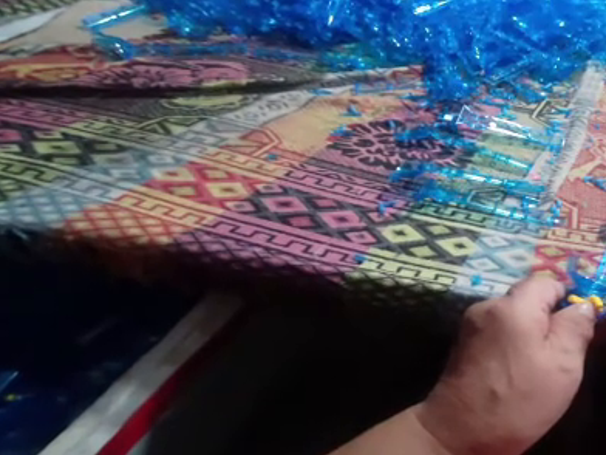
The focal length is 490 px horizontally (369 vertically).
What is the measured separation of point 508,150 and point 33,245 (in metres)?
0.367

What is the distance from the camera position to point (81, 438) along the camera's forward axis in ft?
1.439

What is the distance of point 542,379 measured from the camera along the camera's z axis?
20.4 centimetres

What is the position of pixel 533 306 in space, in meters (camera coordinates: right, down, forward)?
(0.109, 0.054, 0.226)

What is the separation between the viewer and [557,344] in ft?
0.705

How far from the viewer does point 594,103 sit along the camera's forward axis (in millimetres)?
491

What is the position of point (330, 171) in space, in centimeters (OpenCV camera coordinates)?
(2.4, -6.2, 43.6)

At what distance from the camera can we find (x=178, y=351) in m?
0.475

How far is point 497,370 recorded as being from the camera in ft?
0.688

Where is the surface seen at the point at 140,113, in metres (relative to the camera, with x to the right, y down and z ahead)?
(-0.135, -0.139, 0.516)

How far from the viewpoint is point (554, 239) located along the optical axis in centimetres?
35.5

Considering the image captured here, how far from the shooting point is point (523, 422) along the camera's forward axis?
0.202m

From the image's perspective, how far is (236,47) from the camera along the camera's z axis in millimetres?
601
